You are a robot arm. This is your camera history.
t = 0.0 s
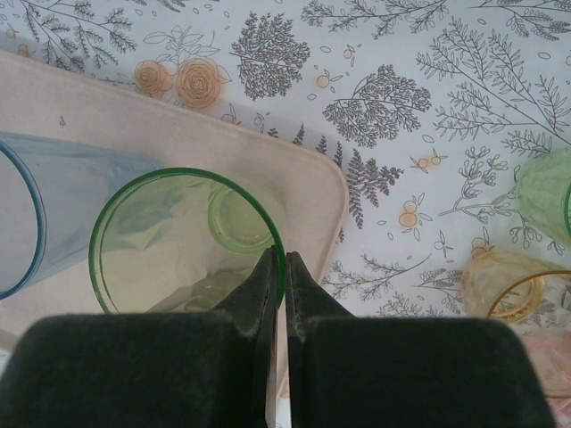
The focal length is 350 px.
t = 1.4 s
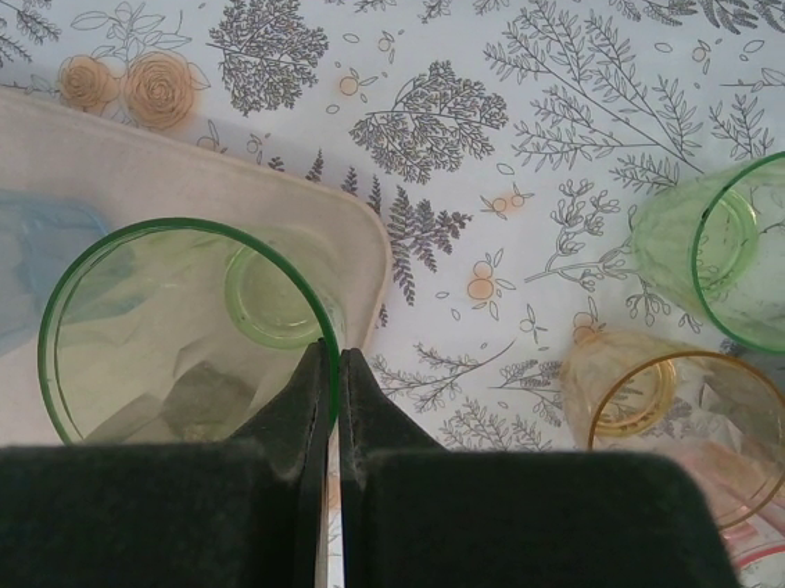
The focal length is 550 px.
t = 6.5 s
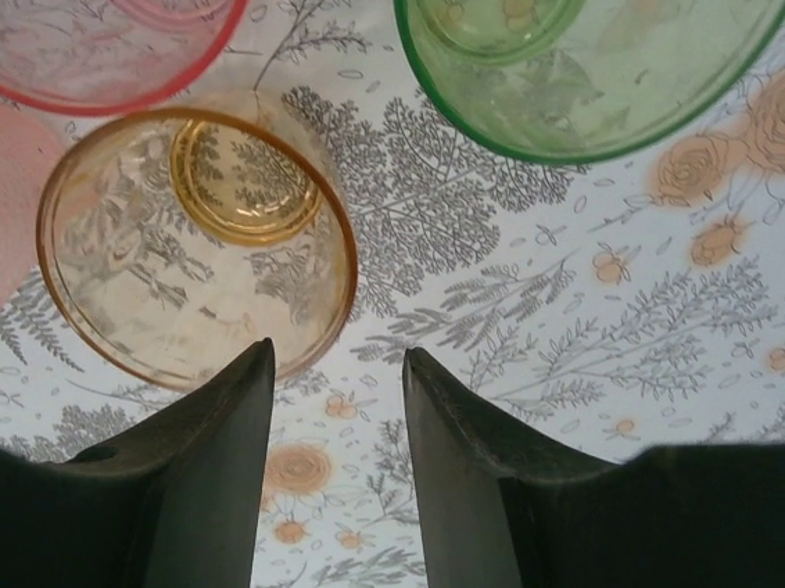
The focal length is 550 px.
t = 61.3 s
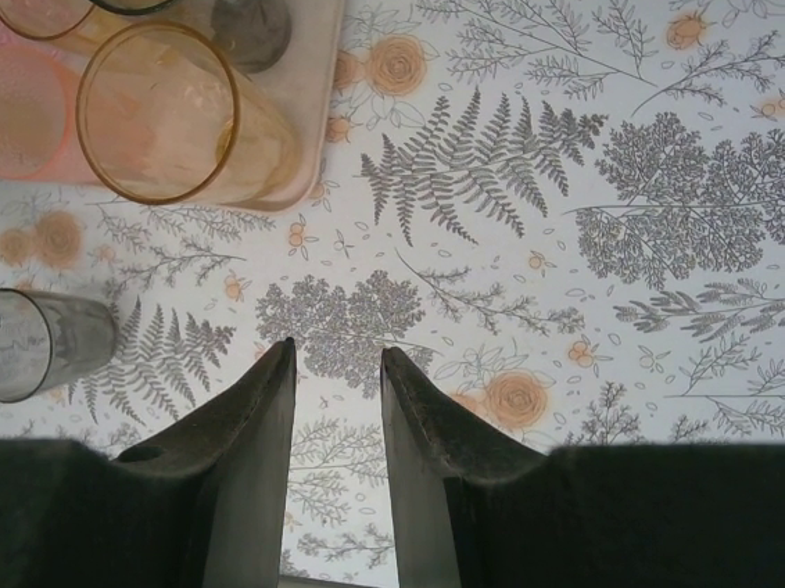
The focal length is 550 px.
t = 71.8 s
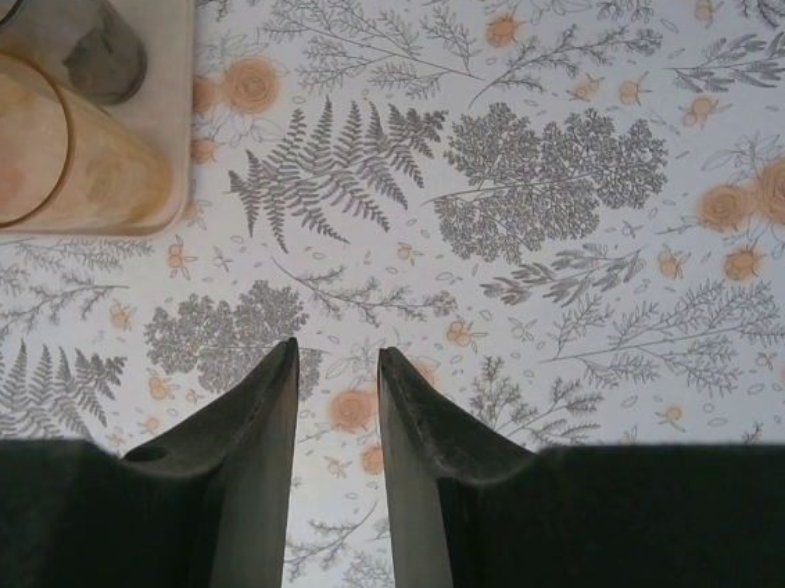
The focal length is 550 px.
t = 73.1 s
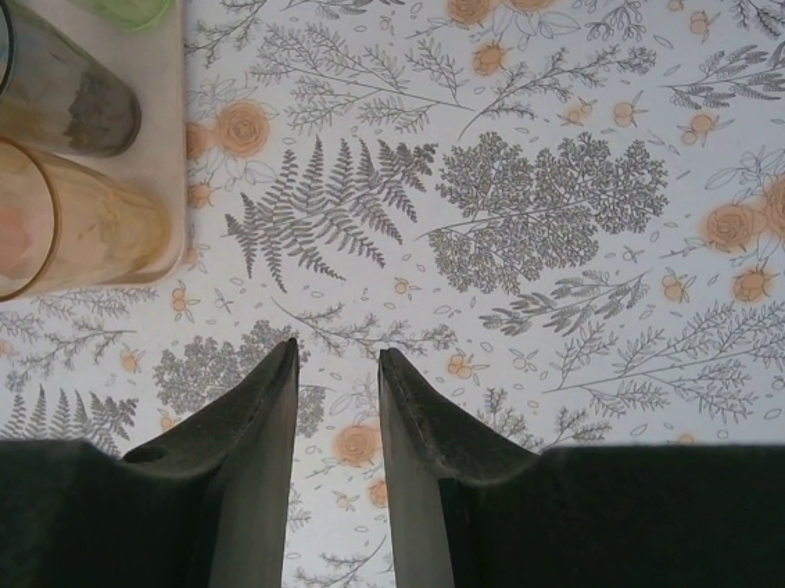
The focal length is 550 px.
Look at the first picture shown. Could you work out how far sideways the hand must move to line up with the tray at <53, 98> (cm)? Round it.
left: 20 centimeters
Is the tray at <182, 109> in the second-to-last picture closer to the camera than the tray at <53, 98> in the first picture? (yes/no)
no
